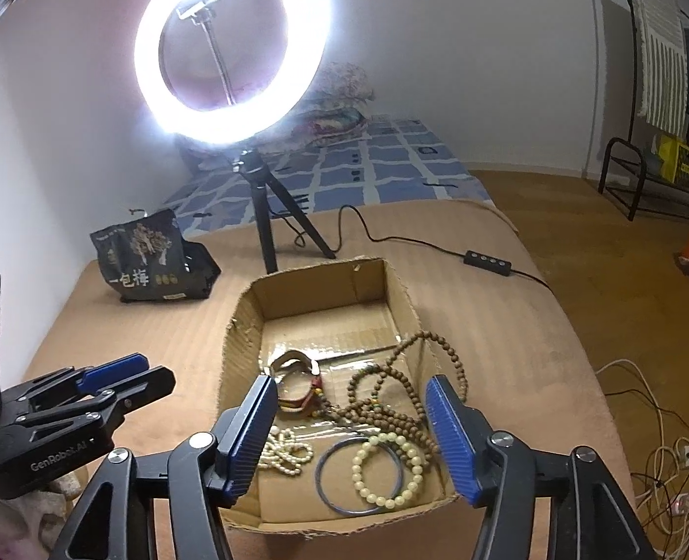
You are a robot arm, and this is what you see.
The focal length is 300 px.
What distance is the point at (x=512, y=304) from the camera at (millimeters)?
Looks like 336 millimeters.
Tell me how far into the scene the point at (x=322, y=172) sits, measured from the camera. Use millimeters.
I'd estimate 825 millimeters.
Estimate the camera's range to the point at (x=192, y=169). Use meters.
1.108 meters, roughly.
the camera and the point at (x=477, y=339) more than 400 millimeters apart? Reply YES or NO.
NO
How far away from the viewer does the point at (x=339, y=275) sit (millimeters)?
Around 346 millimeters.
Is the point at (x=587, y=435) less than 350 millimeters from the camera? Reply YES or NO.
YES
